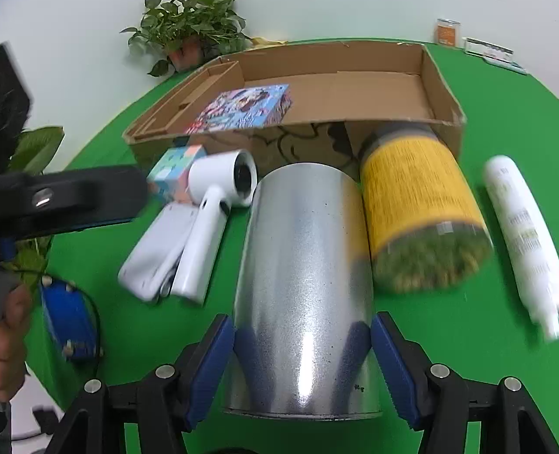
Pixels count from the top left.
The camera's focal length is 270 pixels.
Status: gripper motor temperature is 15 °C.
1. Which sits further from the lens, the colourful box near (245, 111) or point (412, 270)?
The colourful box near (245, 111)
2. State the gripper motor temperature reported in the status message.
15 °C
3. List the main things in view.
Silver cylinder, yellow-banded cylinder, white cylinder, hair-dryer-shaped object, open cardboard box, colourful boxes, plants, gripper
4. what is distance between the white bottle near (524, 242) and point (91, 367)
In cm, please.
39.6cm
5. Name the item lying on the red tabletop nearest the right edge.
The tabletop is green, not red; a white cylinder lies there
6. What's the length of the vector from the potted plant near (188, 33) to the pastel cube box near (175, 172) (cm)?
88.4cm
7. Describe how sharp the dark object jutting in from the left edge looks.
Blurry and out of focus
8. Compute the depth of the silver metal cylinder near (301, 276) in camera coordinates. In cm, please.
13.0cm
